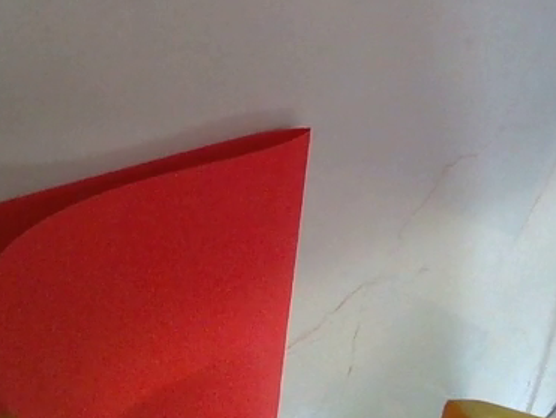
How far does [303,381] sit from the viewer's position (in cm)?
18.7

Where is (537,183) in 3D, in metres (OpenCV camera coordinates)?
(0.120, -0.012, 0.279)

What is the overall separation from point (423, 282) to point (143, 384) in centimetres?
13.0

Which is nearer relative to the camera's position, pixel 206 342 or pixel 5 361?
pixel 5 361

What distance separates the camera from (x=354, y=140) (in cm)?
15.9

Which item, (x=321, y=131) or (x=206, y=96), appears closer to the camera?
(x=206, y=96)

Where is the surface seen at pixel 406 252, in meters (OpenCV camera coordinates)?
(0.044, 0.015, 0.207)

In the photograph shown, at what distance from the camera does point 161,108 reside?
4.28 inches

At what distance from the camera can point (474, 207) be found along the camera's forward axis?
235mm

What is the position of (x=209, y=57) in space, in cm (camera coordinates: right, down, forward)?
(-1.3, -2.9, 11.3)

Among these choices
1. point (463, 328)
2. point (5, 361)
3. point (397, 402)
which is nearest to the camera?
point (5, 361)

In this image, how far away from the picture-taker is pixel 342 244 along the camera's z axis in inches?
6.86

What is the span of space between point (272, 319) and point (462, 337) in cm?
15.7

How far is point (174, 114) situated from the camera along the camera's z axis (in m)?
0.11

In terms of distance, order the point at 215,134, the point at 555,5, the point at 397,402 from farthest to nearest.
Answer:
the point at 397,402
the point at 555,5
the point at 215,134

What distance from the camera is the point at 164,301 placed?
12.4 centimetres

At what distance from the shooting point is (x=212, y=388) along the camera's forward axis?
0.485 feet

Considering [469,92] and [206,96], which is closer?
[206,96]

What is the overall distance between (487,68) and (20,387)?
6.69 inches

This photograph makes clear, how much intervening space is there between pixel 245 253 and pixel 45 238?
0.169 feet

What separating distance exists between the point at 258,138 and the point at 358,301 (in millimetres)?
84

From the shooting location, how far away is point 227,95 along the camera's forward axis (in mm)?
119

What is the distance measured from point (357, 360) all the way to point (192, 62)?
5.34 inches
